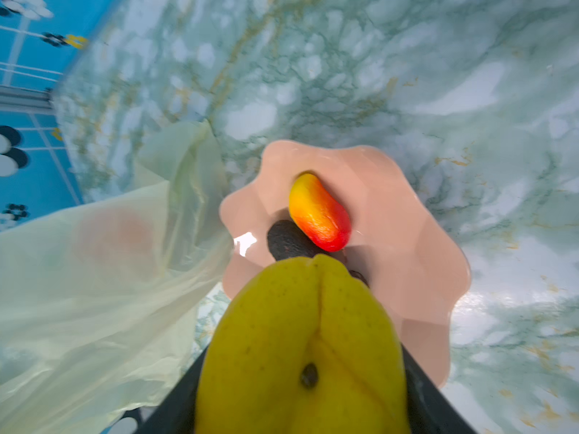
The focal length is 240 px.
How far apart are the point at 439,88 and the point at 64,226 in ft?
1.061

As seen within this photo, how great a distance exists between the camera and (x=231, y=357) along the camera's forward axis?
0.220ft

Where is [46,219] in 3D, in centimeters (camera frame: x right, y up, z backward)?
(-18.0, -0.1, -18.8)

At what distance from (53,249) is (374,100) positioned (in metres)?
0.290

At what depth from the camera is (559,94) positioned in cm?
16.7

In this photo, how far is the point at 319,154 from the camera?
8.76 inches

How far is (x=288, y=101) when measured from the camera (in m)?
0.279

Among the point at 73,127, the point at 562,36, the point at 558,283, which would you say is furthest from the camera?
the point at 73,127

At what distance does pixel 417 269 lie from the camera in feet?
0.711

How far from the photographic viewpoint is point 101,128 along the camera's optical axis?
504mm

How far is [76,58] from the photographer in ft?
1.659

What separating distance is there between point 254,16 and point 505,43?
0.811 ft

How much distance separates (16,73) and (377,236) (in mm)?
811

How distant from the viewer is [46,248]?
0.182 meters

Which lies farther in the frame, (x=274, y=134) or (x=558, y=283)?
(x=274, y=134)

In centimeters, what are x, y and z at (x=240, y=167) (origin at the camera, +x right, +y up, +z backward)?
(-6.7, 6.5, -33.7)

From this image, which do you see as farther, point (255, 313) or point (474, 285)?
point (474, 285)

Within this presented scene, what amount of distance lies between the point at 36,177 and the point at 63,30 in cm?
33.9

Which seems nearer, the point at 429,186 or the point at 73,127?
the point at 429,186

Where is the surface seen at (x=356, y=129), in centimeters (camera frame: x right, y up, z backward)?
(7.0, 8.5, -24.6)

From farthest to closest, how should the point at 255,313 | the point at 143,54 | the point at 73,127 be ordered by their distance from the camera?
1. the point at 73,127
2. the point at 143,54
3. the point at 255,313

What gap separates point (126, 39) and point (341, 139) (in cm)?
40.6

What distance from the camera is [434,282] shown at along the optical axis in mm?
198
